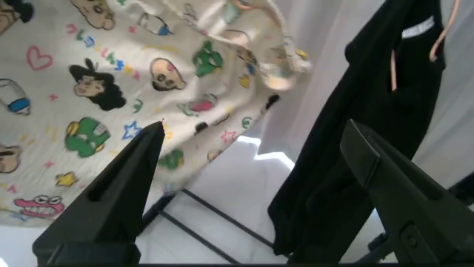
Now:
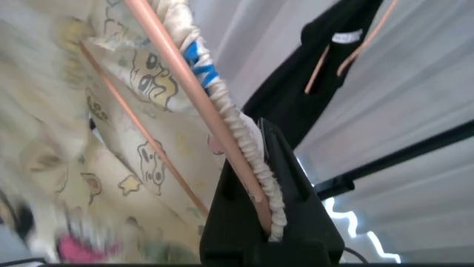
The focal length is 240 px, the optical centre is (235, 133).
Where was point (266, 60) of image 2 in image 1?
[322, 97]
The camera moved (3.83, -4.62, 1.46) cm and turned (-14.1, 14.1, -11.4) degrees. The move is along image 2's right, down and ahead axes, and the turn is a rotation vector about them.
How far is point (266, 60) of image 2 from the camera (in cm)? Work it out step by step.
In image 1: (322, 97)
Lens distortion: small
Corrected for the turn = (322, 97) rotated by (14.1, -14.1, 11.4) degrees = (274, 50)
Shift in y = 50 - 60 = -10 px
Pixels from centre = 50 - 133 = -83 px
Depth = (focal length * move down - pixels from centre * move ahead) / shift = (240 * (-4.62) - (-83) * 1.46) / (-10) = (-1108.8 - (-121.18)) / (-10) = -987.62 / (-10) = 98.8 cm
